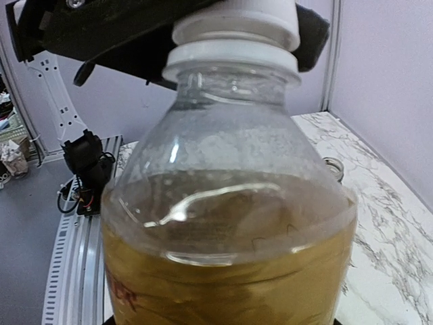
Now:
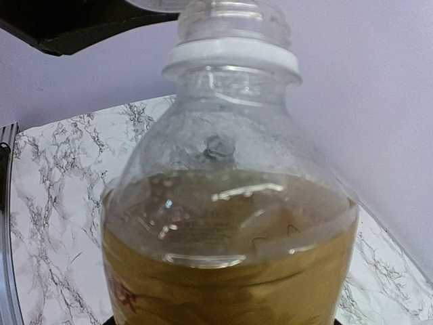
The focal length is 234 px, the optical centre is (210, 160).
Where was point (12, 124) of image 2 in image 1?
[116, 136]
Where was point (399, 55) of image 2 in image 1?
out of view
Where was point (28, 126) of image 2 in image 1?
[132, 140]
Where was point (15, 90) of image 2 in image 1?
[121, 105]
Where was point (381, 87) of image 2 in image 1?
out of view
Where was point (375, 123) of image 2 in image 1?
out of view
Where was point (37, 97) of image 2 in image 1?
[142, 114]
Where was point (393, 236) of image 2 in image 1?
out of view
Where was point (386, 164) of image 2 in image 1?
out of view
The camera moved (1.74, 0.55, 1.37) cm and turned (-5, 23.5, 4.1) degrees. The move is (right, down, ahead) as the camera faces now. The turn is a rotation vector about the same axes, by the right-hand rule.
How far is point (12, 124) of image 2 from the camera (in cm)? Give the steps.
In image 1: (116, 136)
Lens distortion: too large to triangulate
Depth ≈ 51.1 cm
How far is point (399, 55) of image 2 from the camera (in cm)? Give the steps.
In image 1: out of view, so can't triangulate
Depth ≈ 33.5 cm
